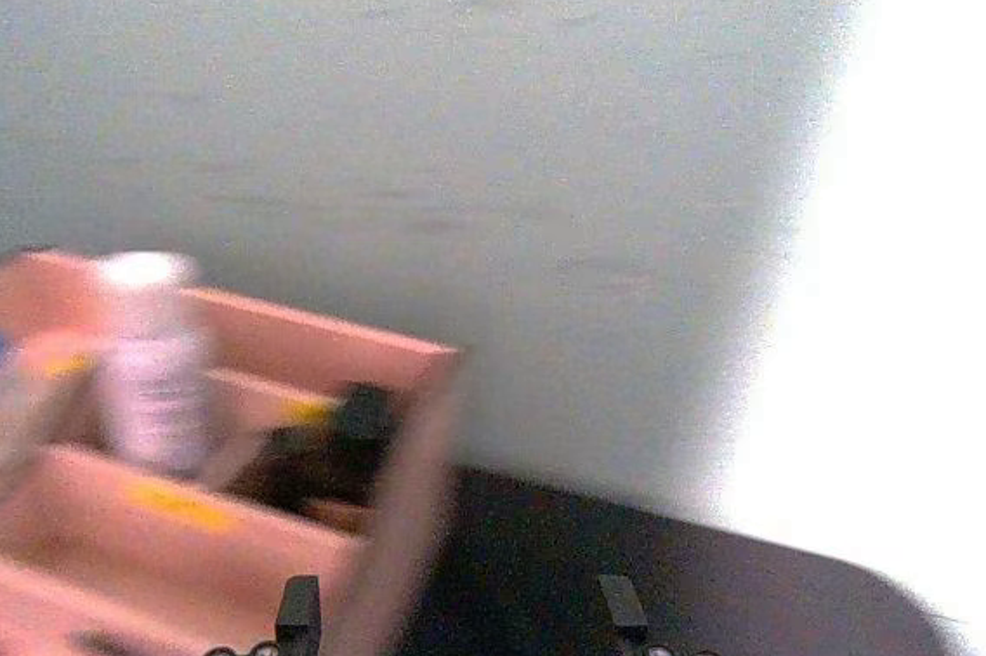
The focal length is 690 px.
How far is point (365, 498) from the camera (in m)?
0.293
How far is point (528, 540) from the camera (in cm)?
42.7
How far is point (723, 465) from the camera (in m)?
0.438
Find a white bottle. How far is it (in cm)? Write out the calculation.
Position in the image: (158, 353)
Opposite edges: (103, 364), (207, 364)
Size in pixels = 207 - 103 = 104 px
True size ≈ 4.3 cm
Distance from the camera = focal length × true size / size in pixels = 690 × 4.3 / 104 = 28.5 cm
